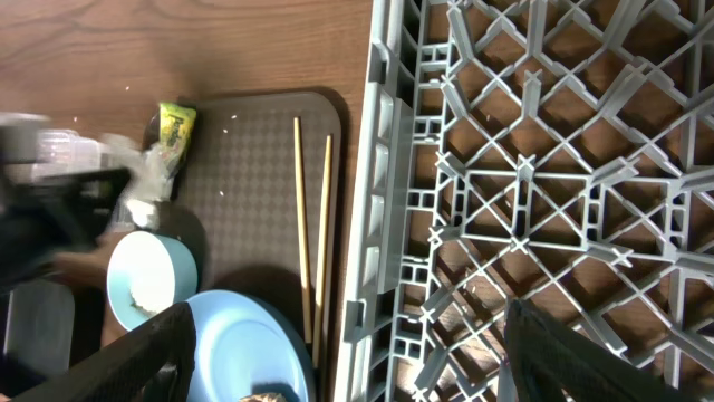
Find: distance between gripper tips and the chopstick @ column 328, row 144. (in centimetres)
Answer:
about 29.3 centimetres
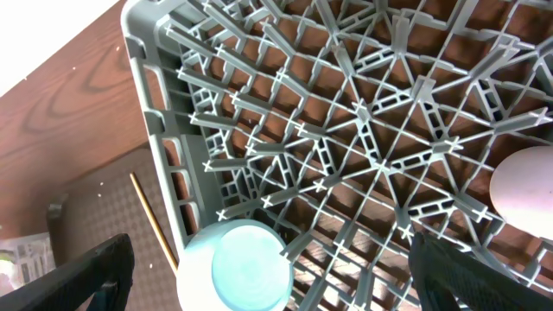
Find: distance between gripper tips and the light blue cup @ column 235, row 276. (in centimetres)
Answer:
about 18.1 centimetres
